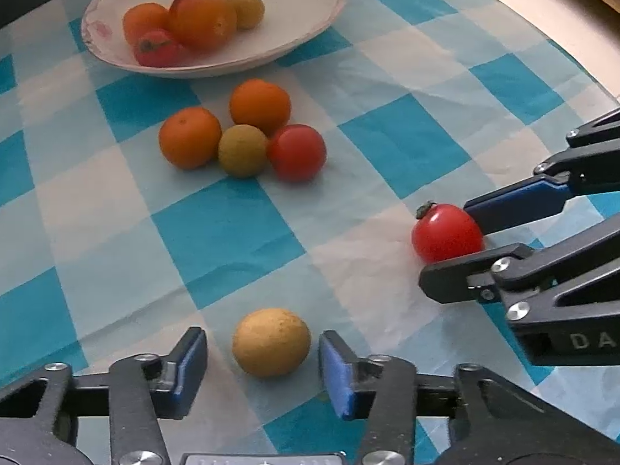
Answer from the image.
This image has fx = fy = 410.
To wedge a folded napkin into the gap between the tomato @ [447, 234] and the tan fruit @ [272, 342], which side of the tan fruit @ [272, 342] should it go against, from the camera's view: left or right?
right
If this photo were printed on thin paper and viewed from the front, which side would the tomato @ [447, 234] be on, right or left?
right
